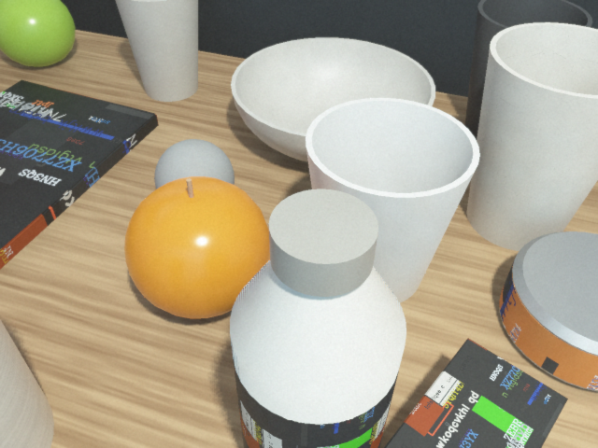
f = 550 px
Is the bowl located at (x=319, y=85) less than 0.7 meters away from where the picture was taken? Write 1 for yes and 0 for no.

1

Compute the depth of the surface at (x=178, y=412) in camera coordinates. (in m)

0.261

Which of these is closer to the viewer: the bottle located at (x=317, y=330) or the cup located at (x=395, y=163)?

bottle

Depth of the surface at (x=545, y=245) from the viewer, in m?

0.296

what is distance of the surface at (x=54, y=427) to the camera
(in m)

0.254

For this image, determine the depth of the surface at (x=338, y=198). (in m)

0.158

